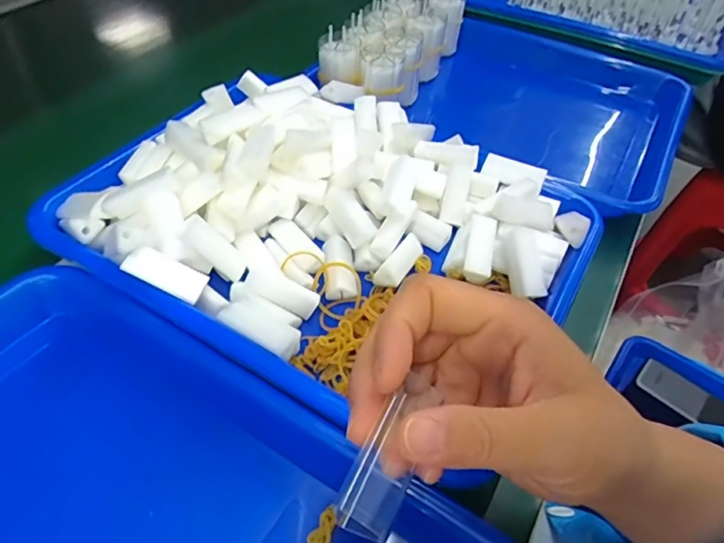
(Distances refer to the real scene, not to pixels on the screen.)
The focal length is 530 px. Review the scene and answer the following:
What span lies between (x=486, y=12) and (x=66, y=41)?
1.126 metres

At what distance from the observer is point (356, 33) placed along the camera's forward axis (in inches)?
19.03

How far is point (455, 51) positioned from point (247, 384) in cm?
46.8

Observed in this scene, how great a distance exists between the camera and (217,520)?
26.9 cm

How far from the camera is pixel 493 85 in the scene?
1.977 feet

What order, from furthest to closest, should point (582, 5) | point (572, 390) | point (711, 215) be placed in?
point (711, 215), point (582, 5), point (572, 390)

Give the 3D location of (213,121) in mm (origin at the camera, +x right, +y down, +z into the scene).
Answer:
(-102, -103, 362)

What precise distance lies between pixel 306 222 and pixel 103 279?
5.32 inches

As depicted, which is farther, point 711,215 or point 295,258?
point 711,215

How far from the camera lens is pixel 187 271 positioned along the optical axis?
312 millimetres

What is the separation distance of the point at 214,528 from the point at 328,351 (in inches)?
4.26

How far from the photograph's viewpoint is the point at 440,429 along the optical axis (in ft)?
0.566

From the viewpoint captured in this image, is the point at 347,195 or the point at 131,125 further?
the point at 131,125

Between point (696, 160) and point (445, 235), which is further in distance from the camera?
point (696, 160)

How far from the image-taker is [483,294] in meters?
0.197

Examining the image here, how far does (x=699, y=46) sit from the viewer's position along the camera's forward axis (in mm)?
634

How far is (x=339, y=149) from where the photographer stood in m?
0.392

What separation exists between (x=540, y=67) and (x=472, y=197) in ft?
0.945

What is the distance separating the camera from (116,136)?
4.974 ft

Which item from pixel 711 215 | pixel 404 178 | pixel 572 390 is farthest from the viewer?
pixel 711 215

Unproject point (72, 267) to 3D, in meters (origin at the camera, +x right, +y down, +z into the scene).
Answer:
(-0.177, -0.002, 0.323)

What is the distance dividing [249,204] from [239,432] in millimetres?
149

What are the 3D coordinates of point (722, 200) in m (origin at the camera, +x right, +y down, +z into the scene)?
(0.726, -0.143, 1.066)
